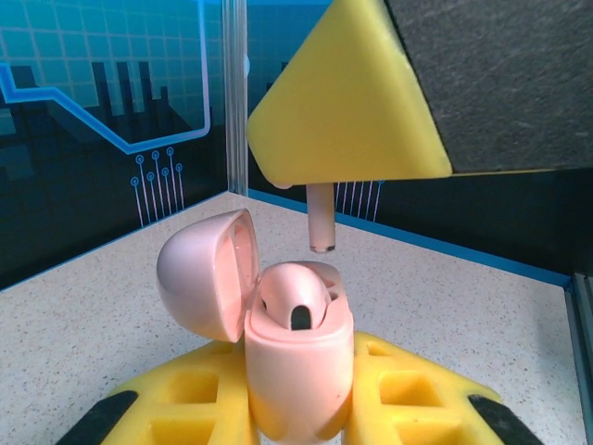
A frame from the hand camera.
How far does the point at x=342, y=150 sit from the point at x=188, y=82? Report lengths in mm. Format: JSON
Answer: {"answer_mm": 757}
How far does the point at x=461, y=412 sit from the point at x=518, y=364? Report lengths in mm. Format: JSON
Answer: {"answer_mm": 463}
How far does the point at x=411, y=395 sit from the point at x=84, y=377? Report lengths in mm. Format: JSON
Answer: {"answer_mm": 425}
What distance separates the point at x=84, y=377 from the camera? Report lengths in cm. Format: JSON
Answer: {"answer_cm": 38.4}
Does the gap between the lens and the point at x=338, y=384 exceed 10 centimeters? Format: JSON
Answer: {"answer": false}
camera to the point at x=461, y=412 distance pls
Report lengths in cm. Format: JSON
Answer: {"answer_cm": 5.6}
